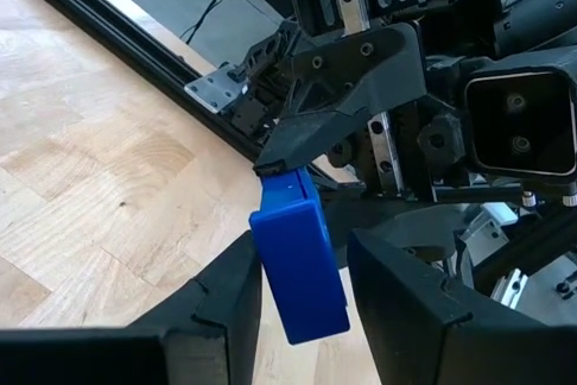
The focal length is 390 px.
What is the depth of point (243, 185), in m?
0.42
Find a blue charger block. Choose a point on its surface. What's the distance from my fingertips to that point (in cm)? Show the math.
Where the fingertips would meet: at (303, 242), depth ≈ 11.0 cm
Blue charger block: at (290, 231), depth ≈ 8.5 cm
Ahead = object depth - fingertip depth = 8.5 - 11.0 = -2.5 cm
Right of the fingertips ≈ -0.5 cm
Down from the fingertips ≈ -0.7 cm
Distance = sqrt(ahead^2 + right^2 + down^2) = sqrt((-2.5)^2 + (-0.5)^2 + (-0.7)^2) = 2.6 cm
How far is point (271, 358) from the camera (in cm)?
28.3
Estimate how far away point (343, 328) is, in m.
0.09
